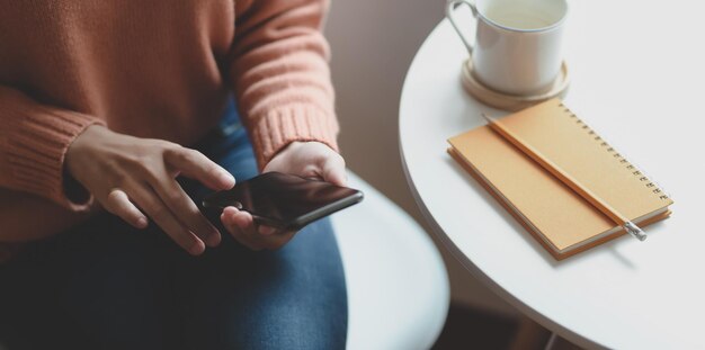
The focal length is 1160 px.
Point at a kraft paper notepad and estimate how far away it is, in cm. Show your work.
Position in the image: (547, 191)
Endpoints: (457, 135), (662, 218)
Size in pixels = sqrt((662 - 457)**2 + (218 - 135)**2) = 221 px
Real size ~ 19.3 cm
Distance from the camera = focal length * real size / size in pixels = 1160 * 19.3 / 221 = 101.3 cm
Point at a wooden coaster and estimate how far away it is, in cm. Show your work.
Position in the image: (511, 98)
Endpoints: (465, 89), (567, 92)
Size in pixels = sqrt((567 - 465)**2 + (92 - 89)**2) = 102 px
Real size ~ 9.6 cm
Distance from the camera = focal length * real size / size in pixels = 1160 * 9.6 / 102 = 109.2 cm
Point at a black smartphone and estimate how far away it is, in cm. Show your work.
Position in the image: (284, 199)
Endpoints: (203, 200), (362, 199)
Size in pixels = sqrt((362 - 203)**2 + (200 - 199)**2) = 159 px
Real size ~ 13.2 cm
Distance from the camera = focal length * real size / size in pixels = 1160 * 13.2 / 159 = 96.3 cm
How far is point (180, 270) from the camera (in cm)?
112.4
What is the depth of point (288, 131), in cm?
110.5
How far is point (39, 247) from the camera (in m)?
1.162
